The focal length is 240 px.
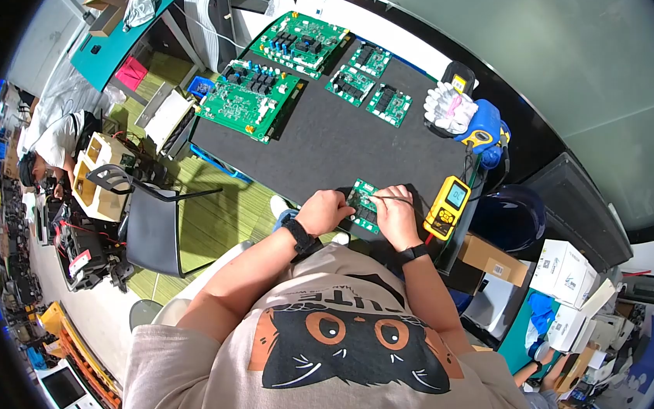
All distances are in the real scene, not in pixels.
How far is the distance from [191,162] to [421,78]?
1372 mm

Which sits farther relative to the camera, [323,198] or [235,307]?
[323,198]

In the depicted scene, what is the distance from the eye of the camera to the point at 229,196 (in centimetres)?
133.5

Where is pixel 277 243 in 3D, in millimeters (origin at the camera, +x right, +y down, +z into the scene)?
(-77, 61, 364)

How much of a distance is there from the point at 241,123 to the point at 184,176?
110.2cm

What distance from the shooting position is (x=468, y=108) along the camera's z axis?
440 millimetres

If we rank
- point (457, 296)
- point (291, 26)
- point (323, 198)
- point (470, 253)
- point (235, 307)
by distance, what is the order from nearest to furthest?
1. point (235, 307)
2. point (323, 198)
3. point (291, 26)
4. point (470, 253)
5. point (457, 296)

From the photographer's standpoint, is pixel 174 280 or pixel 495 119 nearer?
pixel 495 119

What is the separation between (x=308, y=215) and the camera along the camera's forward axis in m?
0.400

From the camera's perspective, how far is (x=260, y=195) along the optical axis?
1338 mm

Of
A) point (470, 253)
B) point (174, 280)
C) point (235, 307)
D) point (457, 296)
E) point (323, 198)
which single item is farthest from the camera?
point (174, 280)

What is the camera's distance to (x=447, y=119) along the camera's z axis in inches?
18.19

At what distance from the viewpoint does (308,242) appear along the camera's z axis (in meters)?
0.381

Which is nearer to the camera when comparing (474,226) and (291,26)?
(291,26)

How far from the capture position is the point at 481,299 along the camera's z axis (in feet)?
3.295

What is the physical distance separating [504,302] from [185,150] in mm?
1826

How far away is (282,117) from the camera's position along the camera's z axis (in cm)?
51.0

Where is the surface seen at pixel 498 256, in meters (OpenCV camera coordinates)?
(0.542, 0.171, 0.601)

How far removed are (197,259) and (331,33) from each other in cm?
139.1

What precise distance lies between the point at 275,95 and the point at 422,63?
2.229 ft

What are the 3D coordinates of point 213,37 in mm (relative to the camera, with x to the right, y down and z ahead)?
(-701, -970, 1029)

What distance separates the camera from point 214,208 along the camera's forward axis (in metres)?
1.349

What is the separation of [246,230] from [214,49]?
3.762 feet
